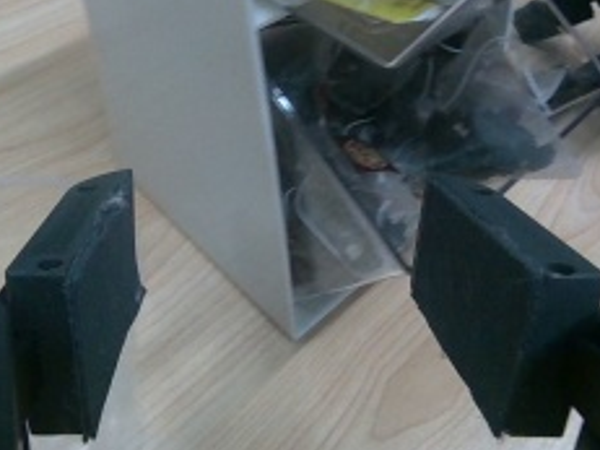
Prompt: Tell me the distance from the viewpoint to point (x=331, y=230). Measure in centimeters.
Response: approx. 18.3 cm

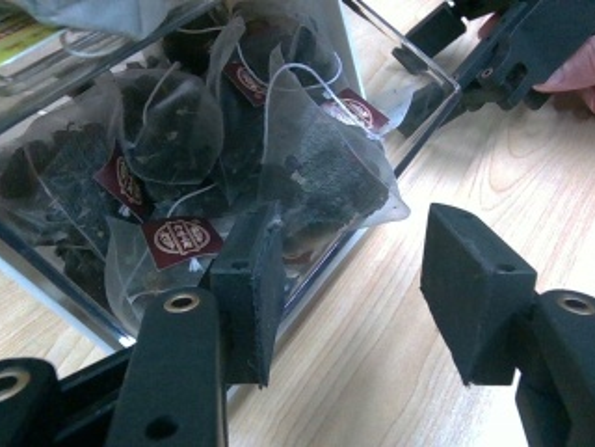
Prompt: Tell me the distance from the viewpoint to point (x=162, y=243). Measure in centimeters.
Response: approx. 10.2 cm

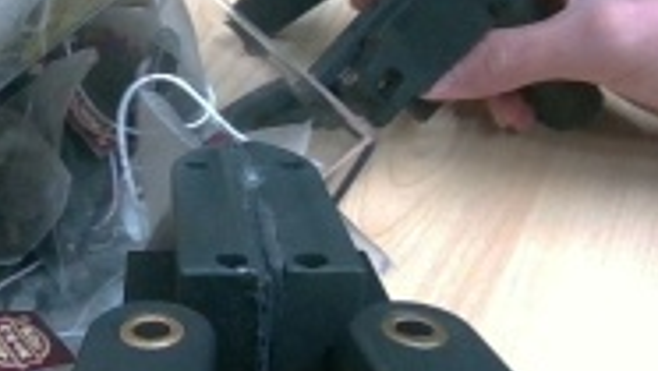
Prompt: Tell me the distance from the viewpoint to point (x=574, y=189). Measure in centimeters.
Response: approx. 32.0 cm

